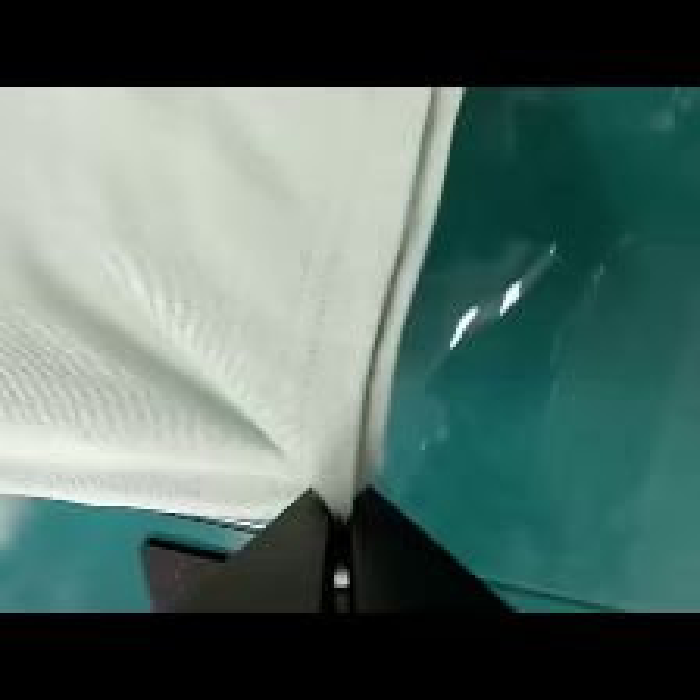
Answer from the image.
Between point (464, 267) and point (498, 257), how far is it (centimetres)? About 1 centimetre.
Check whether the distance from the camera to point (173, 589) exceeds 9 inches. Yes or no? Yes
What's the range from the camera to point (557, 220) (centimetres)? That's 21 centimetres.
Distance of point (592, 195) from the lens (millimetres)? It's roughly 207 millimetres from the lens.
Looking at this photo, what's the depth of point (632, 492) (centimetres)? About 26 centimetres from the camera.
